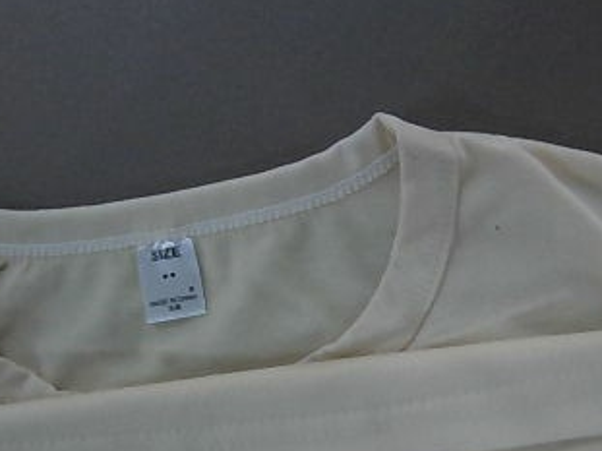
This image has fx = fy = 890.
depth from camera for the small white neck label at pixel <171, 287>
30.1 centimeters
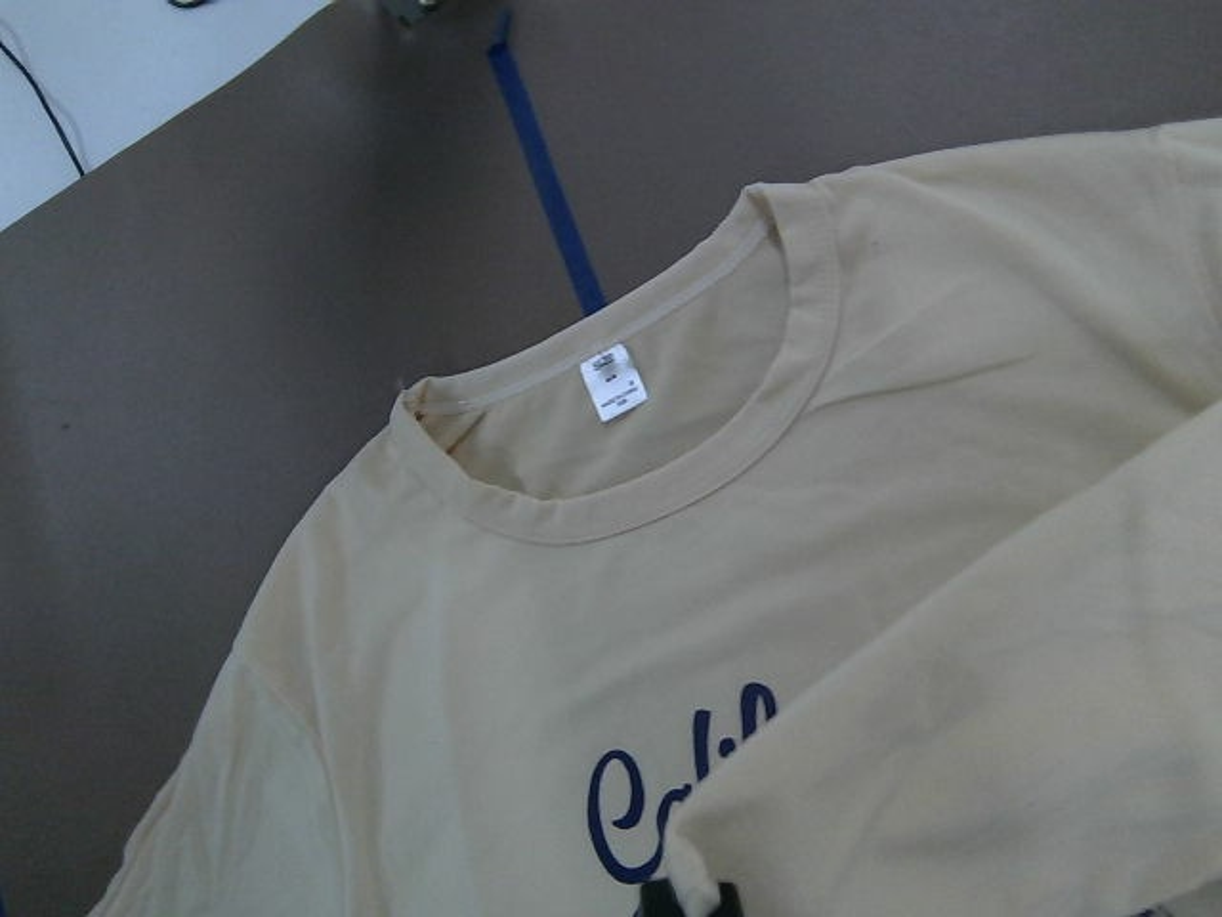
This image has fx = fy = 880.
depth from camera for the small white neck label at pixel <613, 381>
34.5 centimeters
